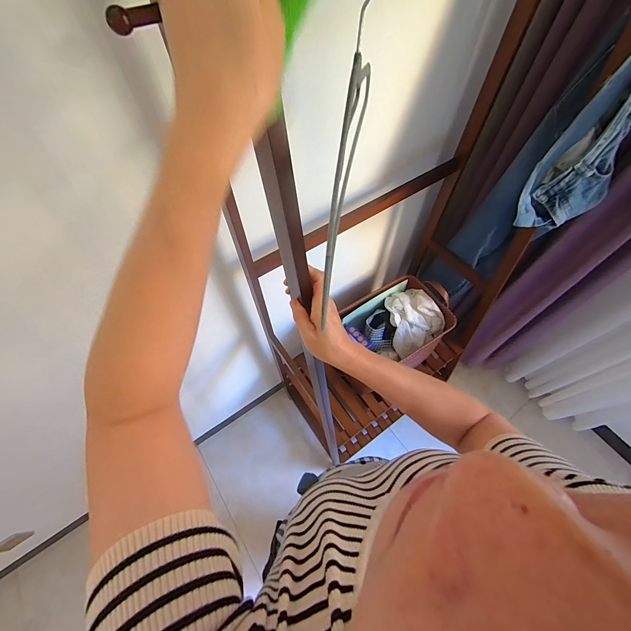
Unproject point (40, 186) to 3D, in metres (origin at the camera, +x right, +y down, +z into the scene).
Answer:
(-0.385, -0.180, 0.424)

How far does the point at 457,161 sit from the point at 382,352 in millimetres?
622

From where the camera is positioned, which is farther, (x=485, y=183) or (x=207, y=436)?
(x=207, y=436)

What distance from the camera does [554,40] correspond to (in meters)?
0.709

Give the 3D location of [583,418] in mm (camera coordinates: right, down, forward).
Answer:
(1228, 469, 1388)

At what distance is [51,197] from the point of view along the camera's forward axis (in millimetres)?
432

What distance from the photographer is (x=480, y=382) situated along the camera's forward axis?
1547 mm

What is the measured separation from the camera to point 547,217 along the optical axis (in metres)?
0.680

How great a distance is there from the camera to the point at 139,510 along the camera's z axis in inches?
7.57

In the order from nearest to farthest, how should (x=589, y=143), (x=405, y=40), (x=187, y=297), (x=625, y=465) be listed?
(x=187, y=297) < (x=589, y=143) < (x=405, y=40) < (x=625, y=465)

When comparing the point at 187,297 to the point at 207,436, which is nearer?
the point at 187,297

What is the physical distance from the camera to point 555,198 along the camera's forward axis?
650 millimetres

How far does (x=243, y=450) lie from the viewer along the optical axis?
4.548ft

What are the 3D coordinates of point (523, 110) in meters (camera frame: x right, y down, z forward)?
(0.571, -0.564, 0.833)

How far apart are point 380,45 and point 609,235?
765 mm

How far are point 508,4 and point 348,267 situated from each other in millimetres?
754

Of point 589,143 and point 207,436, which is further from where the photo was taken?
point 207,436

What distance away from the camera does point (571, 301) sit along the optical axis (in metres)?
1.210

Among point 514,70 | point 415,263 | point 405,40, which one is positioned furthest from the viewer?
point 415,263

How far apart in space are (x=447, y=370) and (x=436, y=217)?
0.740m

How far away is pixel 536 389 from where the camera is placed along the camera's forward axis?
1.474 metres

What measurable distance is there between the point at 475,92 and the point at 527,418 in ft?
4.460

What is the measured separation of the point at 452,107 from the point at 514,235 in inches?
14.55
